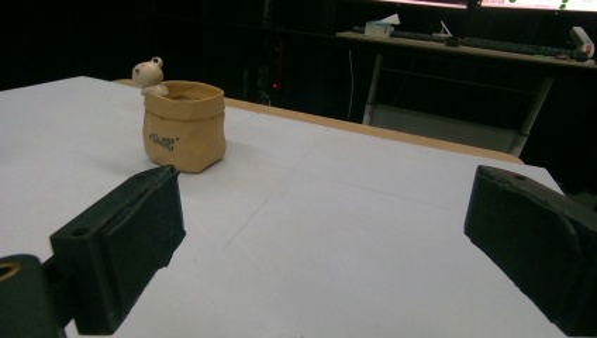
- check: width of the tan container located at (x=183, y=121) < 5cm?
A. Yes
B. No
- B
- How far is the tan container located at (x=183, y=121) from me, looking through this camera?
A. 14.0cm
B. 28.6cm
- B
